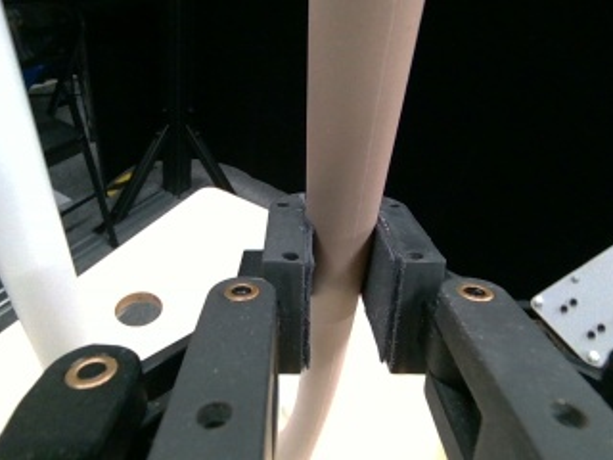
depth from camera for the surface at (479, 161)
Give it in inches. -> 47.2 inches
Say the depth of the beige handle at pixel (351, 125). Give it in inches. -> 3.0 inches
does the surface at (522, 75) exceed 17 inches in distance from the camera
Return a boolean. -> true
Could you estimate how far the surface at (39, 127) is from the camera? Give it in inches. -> 43.5 inches
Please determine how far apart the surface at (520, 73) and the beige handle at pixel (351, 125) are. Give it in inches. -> 45.7 inches
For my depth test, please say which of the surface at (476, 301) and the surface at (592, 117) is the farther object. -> the surface at (592, 117)
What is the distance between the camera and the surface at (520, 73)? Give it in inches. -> 40.9 inches
